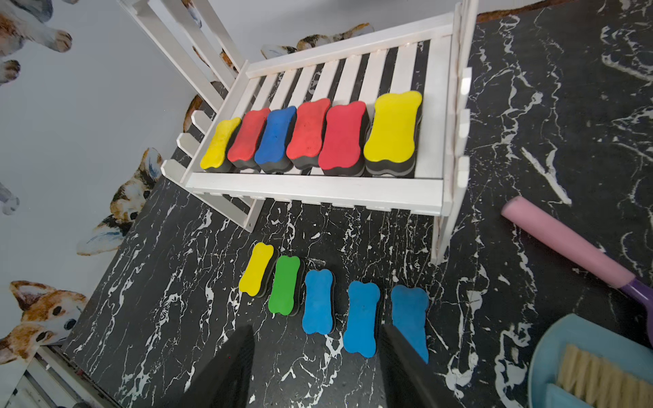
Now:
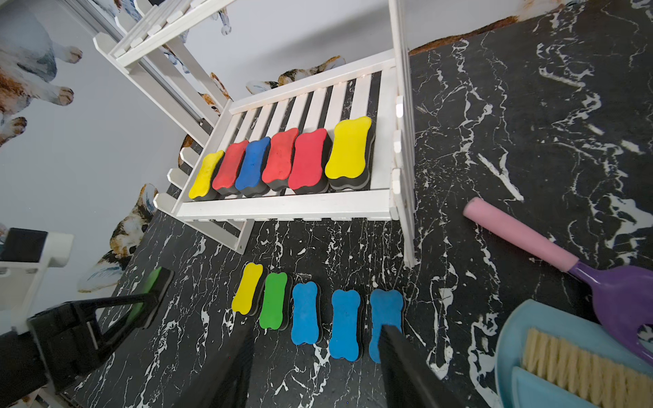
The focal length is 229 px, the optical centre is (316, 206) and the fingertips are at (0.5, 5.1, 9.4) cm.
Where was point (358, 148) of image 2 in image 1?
[406, 128]
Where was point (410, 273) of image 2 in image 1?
[435, 271]
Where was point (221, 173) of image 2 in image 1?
[238, 143]
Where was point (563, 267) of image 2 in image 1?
[614, 283]
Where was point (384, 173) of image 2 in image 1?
[433, 160]
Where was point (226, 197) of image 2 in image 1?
[242, 171]
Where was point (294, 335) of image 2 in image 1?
[304, 323]
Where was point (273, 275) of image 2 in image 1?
[285, 258]
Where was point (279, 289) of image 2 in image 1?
[290, 273]
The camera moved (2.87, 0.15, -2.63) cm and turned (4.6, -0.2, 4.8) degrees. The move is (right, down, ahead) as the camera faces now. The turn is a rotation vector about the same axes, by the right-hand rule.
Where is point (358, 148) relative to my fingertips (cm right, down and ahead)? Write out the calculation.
Same point in image 1: (406, 128)
Lens distortion: small
With the camera's turn undone = (406, 128) rotated by (-4.6, 0.2, -4.8) degrees = (399, 141)
Shift in x = 399 - 358 = 41 px
Pixels from centre = 399 - 316 = 83 px
Depth = (focal length * move right - pixels from centre * move ahead) / shift = (229 * 2.87 - 83 * (-2.63)) / 41 = (657.23 - (-218.29)) / 41 = 875.52 / 41 = 21.4 cm
Right of the camera ≈ 3.9 cm
Down from the camera ≈ -5.1 cm
Offset = (right, down, depth) - fingertips = (3.9, -5.1, 21.4) - (0.5, 5.1, 9.4) = (3.4, -10.2, 12.0) cm
If I closed now, would that point be between the fingertips? no
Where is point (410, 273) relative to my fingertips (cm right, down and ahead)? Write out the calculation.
Same point in image 1: (435, 271)
Lens distortion: small
With the camera's turn undone = (435, 271) rotated by (-4.6, 0.2, -4.8) degrees = (445, 281)
Shift in x = 445 - 410 = 35 px
Pixels from centre = 445 - 316 = 129 px
Depth = (focal length * move right - pixels from centre * move ahead) / shift = (229 * 2.87 - 129 * (-2.63)) / 35 = (657.23 - (-339.27)) / 35 = 996.5 / 35 = 28.5 cm
Right of the camera ≈ 11.7 cm
Down from the camera ≈ 7.8 cm
Offset = (right, down, depth) - fingertips = (11.7, 7.8, 28.5) - (0.5, 5.1, 9.4) = (11.2, 2.7, 19.1) cm
If I closed now, would that point be between the fingertips? no
